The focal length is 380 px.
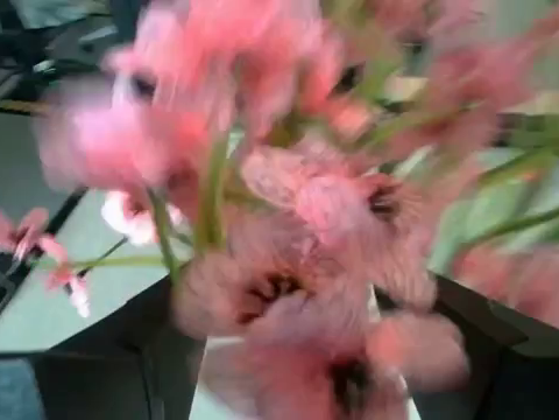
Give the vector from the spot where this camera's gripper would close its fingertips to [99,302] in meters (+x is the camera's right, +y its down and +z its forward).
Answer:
(-0.216, 0.092, 0.323)

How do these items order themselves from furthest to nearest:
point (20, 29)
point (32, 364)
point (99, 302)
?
1. point (20, 29)
2. point (99, 302)
3. point (32, 364)

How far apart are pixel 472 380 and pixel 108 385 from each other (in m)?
0.06

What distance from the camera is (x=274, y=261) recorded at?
78 mm

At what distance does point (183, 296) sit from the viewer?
0.250 ft

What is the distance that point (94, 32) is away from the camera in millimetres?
2608

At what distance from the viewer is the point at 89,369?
4.1cm

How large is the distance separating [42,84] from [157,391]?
844 mm

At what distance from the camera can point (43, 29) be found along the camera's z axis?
2525mm

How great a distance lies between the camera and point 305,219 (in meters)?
0.08

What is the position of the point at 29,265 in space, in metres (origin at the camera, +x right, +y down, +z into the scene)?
(-0.318, 0.070, 0.456)

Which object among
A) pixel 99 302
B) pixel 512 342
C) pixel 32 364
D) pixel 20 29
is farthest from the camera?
pixel 20 29

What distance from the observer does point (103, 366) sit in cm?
4.5

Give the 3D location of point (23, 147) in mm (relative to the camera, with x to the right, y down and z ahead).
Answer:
(-1350, -329, 1888)

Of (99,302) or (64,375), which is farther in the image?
(99,302)

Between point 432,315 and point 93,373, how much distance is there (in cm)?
6.3

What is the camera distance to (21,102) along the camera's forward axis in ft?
7.08

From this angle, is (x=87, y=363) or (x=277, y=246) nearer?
(x=87, y=363)

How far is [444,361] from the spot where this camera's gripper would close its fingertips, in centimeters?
4.7

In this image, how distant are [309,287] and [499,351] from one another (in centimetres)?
3.3

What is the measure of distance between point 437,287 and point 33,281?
1.650ft

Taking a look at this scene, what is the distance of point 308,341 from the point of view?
7.5cm

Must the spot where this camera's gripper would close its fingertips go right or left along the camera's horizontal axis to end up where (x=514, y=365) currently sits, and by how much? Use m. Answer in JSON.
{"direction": "right", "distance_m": 0.032}

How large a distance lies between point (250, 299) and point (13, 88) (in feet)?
9.37

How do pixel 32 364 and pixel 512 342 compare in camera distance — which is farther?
pixel 512 342

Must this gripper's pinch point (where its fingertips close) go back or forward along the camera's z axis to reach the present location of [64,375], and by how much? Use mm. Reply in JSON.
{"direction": "back", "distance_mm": 73}

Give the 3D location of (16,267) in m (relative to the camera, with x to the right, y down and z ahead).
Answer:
(-0.324, 0.071, 0.441)
